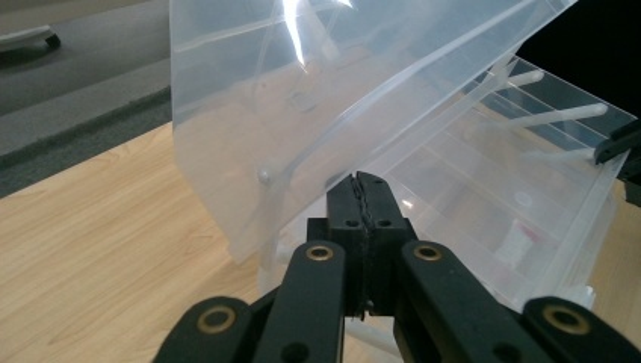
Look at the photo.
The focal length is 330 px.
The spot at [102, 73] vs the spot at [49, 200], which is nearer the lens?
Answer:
It's the spot at [49, 200].
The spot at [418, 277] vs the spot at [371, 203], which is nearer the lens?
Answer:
It's the spot at [418, 277].
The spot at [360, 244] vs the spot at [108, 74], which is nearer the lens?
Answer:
It's the spot at [360, 244].
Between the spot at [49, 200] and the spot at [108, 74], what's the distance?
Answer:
125.3 centimeters
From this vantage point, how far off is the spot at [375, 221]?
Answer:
Around 8.3 centimeters.
